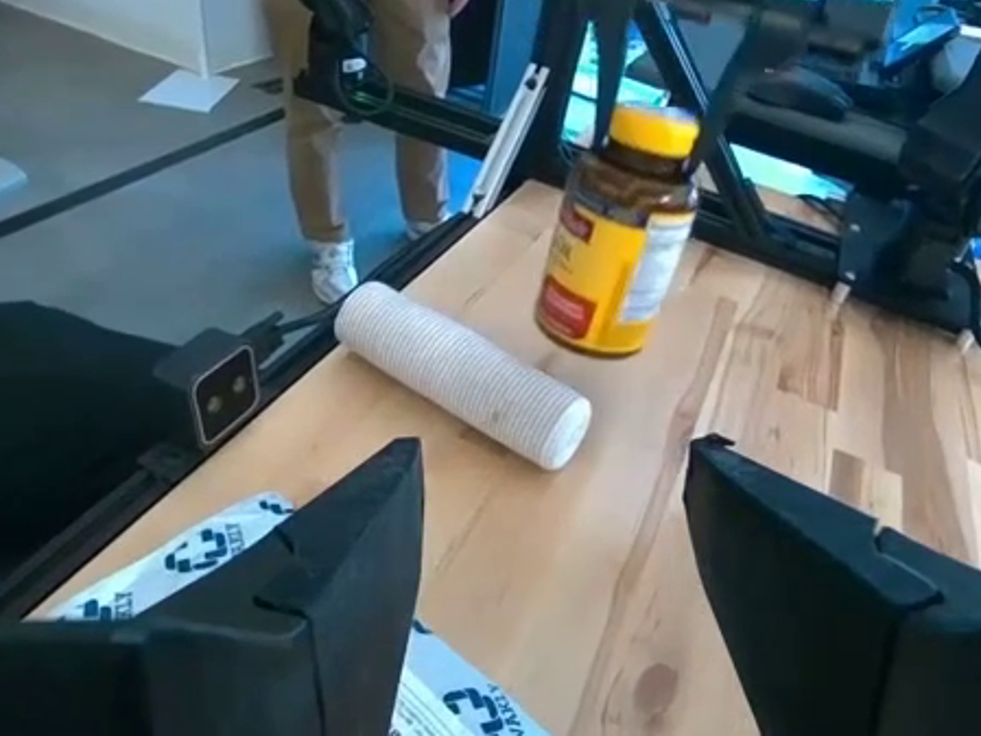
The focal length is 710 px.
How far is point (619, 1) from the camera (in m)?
0.345
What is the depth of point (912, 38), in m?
0.911
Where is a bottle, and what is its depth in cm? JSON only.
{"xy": [617, 228], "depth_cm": 36.7}
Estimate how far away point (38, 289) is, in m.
1.707
